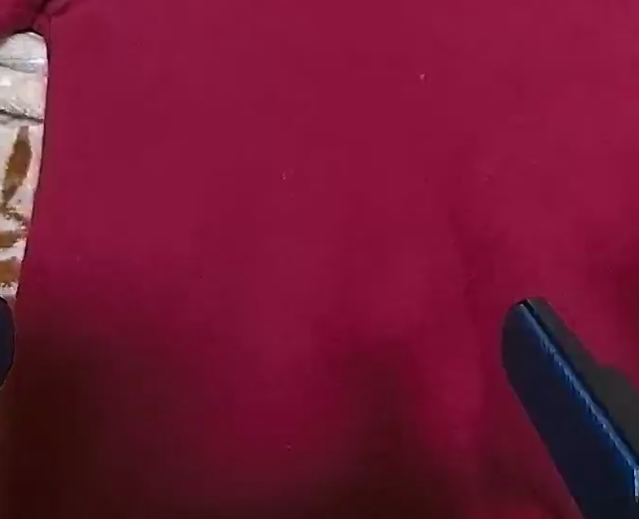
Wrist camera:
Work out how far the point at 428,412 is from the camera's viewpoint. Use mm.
161 millimetres, roughly.
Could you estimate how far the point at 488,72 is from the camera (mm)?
Estimated at 225 millimetres.
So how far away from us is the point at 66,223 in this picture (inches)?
6.9 inches, roughly.
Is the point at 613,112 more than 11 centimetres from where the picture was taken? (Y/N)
Y
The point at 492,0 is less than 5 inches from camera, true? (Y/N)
N
